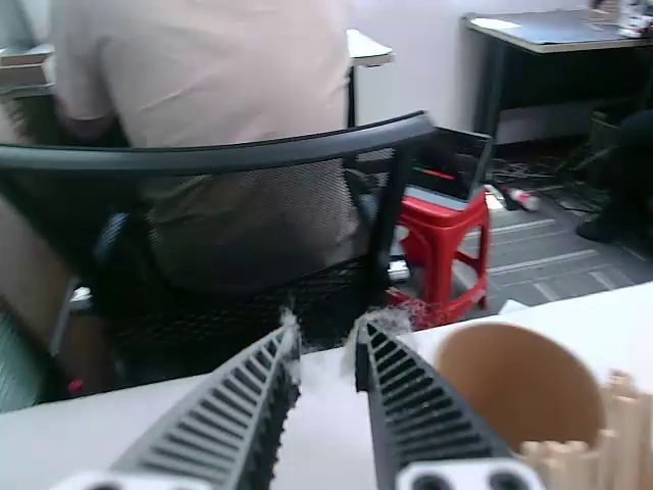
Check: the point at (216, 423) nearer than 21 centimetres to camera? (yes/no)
Yes.
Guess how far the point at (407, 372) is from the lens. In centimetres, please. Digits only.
10
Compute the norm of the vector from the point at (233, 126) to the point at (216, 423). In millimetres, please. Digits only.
476
